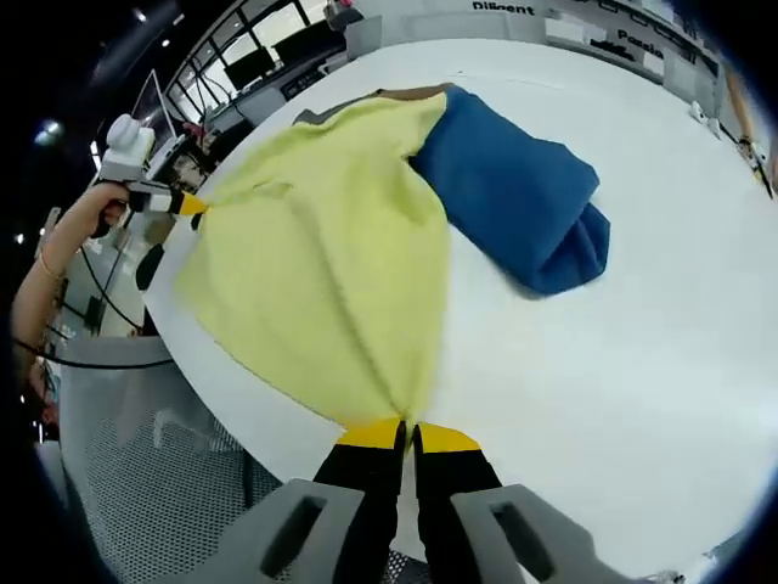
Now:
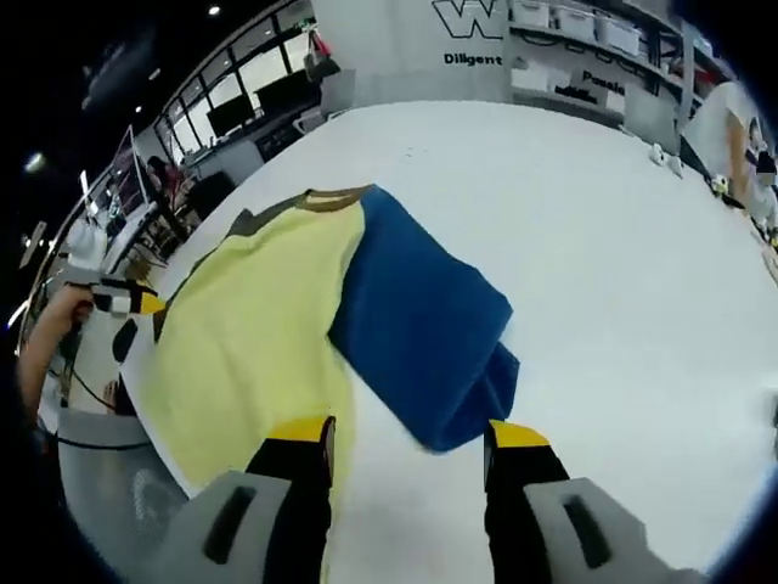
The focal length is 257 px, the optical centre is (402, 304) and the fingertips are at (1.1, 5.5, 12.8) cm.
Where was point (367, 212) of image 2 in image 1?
[448, 99]
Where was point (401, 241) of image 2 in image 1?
[480, 123]
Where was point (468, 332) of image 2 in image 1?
[558, 191]
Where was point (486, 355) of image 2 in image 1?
[579, 209]
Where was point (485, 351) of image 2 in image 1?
[577, 205]
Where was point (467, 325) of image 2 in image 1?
[556, 185]
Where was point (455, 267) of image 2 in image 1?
[538, 143]
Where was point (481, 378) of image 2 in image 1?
[576, 228]
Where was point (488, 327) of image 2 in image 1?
[578, 188]
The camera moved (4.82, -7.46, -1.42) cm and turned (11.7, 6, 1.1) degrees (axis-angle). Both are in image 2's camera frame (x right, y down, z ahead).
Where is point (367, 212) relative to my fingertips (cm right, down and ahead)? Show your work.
In image 1: (448, 99)
Lens distortion: too large to triangulate
Depth by eye: about 30.6 cm
Right of the camera: about -4.3 cm
Down from the camera: about -11.6 cm
Offset = (right, down, depth) - fingertips = (-4.3, -11.6, 30.6) - (1.1, 5.5, 12.8) = (-5.4, -17.1, 17.8) cm
Would closing now pinch that exact spot? no
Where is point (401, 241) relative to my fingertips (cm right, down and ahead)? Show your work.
In image 1: (480, 123)
Lens distortion: too large to triangulate
Depth by eye: about 26.5 cm
Right of the camera: about 0.0 cm
Down from the camera: about -6.7 cm
Offset = (right, down, depth) - fingertips = (0.0, -6.7, 26.5) - (1.1, 5.5, 12.8) = (-1.1, -12.2, 13.7) cm
Would closing now pinch that exact spot? no
